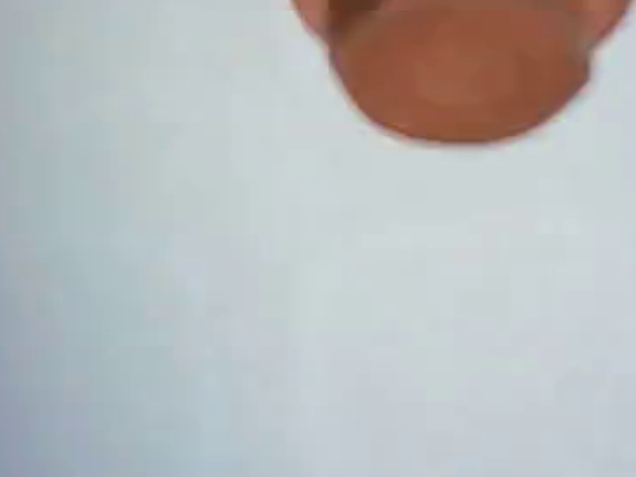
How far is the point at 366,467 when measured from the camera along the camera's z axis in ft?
0.929

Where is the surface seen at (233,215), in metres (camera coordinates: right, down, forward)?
(-0.029, -0.008, 0.268)

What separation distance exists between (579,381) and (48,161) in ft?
0.641

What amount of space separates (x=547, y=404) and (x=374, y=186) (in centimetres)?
9.5

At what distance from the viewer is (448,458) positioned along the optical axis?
11.13 inches

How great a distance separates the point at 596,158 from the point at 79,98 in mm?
174

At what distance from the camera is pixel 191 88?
0.856ft

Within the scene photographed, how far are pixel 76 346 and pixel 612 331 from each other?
0.183 metres

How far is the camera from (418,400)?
0.917 feet

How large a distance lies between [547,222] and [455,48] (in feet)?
0.687

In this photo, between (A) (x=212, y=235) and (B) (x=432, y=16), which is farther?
(A) (x=212, y=235)

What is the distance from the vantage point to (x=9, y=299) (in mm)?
272

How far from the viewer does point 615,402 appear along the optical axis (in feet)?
0.920

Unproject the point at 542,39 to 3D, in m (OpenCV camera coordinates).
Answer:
(0.020, -0.017, 0.070)

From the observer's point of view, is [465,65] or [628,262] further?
[628,262]

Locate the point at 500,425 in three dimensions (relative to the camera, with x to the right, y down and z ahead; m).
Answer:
(0.062, 0.063, 0.281)

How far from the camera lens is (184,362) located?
277mm

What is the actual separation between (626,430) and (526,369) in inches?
1.54

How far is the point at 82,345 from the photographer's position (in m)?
0.275

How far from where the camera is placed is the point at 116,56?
259 millimetres
